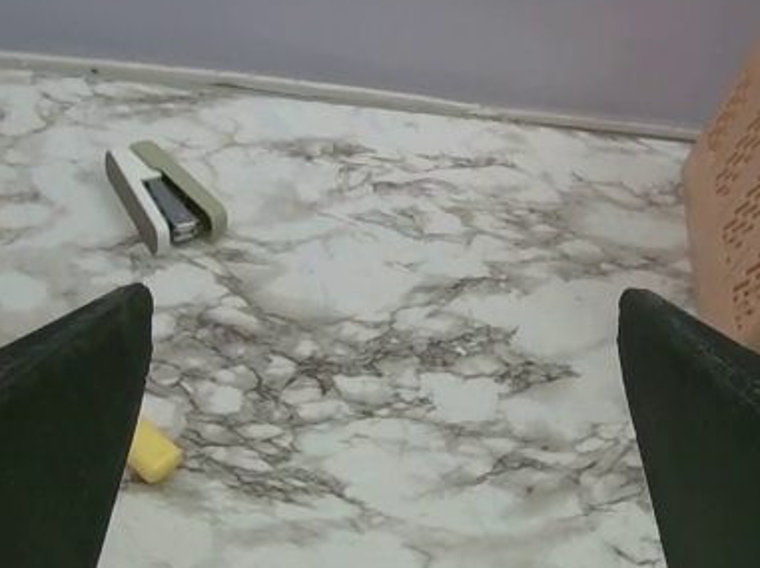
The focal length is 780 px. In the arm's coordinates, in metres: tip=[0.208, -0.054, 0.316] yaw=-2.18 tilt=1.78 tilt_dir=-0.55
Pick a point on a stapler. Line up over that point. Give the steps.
Stapler: pixel (170, 208)
Where the gripper would land: below the image
Offset right in the image ≈ -0.107 m
Offset up in the image ≈ 0.337 m
Image right, in the arm's axes = (cos(yaw), sin(yaw)) = (cos(-2.18), sin(-2.18)) = (-0.572, -0.820)
Image up, in the arm's axes = (-sin(yaw), cos(yaw)) = (0.820, -0.572)
Move = offset right * image right + offset up * image up = -0.107 * (-0.572, -0.820) + 0.337 * (0.820, -0.572) = (0.338, -0.105) m
New position = tip + move = (0.208, -0.054) + (0.338, -0.105) = (0.546, -0.159) m
Distance to move = sqrt(0.338^2 + (-0.105)^2) = 0.354 m
Lined up to begin with (within 0.02 m)? 0.354 >= 0.02, so no
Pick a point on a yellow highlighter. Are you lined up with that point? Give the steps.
Yellow highlighter: pixel (154, 455)
Where the gripper would land: below the image
Offset right in the image ≈ -0.067 m
Offset up in the image ≈ 0.145 m
Image right, in the arm's axes = (cos(yaw), sin(yaw)) = (cos(-2.18), sin(-2.18)) = (-0.572, -0.820)
Image up, in the arm's axes = (-sin(yaw), cos(yaw)) = (0.820, -0.572)
Move = offset right * image right + offset up * image up = -0.067 * (-0.572, -0.820) + 0.145 * (0.820, -0.572) = (0.157, -0.028) m
New position = tip + move = (0.208, -0.054) + (0.157, -0.028) = (0.365, -0.082) m
Distance to move = sqrt(0.157^2 + (-0.028)^2) = 0.159 m
Lined up (within 0.02 m)? 0.159 >= 0.02, so no
